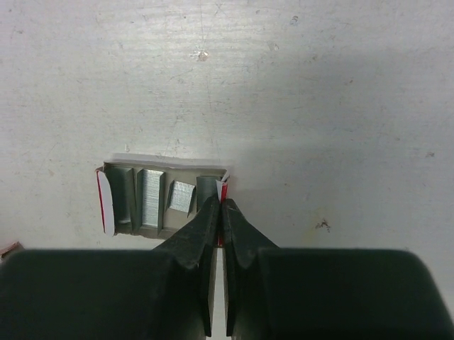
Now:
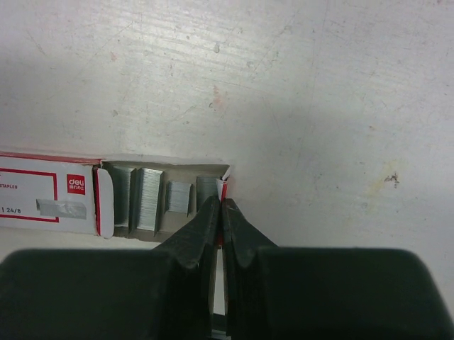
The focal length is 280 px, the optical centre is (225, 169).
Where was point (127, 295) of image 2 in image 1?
on the gripper
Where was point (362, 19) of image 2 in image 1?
[244, 92]
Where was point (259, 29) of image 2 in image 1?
[155, 124]
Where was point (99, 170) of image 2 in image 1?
moved
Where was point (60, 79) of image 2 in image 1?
[20, 197]
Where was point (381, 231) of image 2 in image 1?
hidden
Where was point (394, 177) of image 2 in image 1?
[324, 223]
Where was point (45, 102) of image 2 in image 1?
[16, 215]
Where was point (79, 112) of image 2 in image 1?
[43, 218]
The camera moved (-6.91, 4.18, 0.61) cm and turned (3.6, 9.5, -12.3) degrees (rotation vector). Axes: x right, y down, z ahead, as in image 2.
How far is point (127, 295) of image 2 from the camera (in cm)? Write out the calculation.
In image 1: it moves with the camera, so can't triangulate
Depth ≈ 3.0 cm
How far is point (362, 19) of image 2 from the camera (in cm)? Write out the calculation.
In image 1: (244, 92)
Lens distortion: small
Corrected for the turn = (244, 92) rotated by (-3.6, -9.5, 12.3) degrees = (212, 111)
Disparity in x = 212 − 362 = -150 px
Pixels from centre = 212 − 225 = -13 px
Depth = (focal length × move right − pixels from centre × move ahead) ÷ disparity = (280 × (-6.91) − (-13) × 0.61) ÷ (-150) = (-1934.8 − (-7.93)) ÷ (-150) = -1926.87 ÷ (-150) = 12.8 cm
